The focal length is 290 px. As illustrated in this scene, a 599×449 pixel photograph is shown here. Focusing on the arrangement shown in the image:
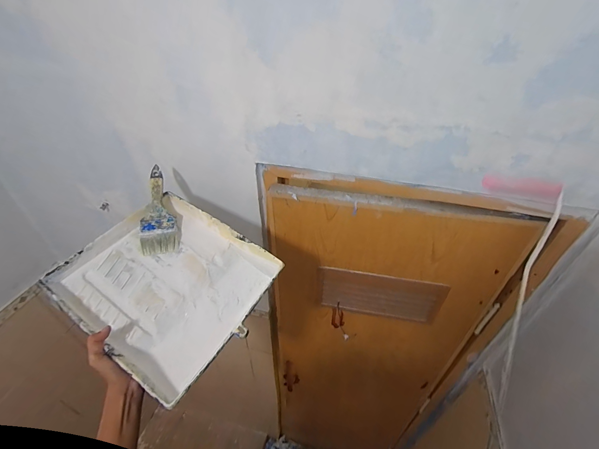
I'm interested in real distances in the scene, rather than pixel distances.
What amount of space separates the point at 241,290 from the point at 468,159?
512 mm

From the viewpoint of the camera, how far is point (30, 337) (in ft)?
3.733

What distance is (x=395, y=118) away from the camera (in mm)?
538

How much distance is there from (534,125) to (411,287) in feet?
1.584

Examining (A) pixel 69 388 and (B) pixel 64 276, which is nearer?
(B) pixel 64 276

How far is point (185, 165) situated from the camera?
75.1 cm

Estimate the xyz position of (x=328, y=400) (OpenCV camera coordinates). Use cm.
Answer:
(16.4, 98.1, 161.5)

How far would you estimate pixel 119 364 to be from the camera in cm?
44.9

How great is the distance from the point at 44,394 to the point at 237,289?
1.273 meters

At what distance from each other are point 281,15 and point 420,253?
0.588 metres

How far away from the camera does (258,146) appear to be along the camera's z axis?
659 mm

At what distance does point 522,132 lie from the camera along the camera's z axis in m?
0.497

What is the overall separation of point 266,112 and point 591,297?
30.18 inches

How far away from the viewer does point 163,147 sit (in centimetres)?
71.4

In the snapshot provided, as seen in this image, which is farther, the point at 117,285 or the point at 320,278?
the point at 320,278

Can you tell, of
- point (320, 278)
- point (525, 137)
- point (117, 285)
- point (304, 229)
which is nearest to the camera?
point (525, 137)

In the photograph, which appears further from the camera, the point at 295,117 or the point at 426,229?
the point at 426,229

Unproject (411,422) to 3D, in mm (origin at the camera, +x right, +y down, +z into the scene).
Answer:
(539, 947, 1388)

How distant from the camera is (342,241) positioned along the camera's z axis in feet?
2.452

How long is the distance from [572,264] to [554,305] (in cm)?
11.5

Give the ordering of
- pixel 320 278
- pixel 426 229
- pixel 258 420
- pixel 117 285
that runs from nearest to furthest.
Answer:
pixel 117 285 → pixel 426 229 → pixel 320 278 → pixel 258 420

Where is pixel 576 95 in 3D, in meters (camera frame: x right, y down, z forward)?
(0.427, -0.199, 0.446)

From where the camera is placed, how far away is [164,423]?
1880 millimetres
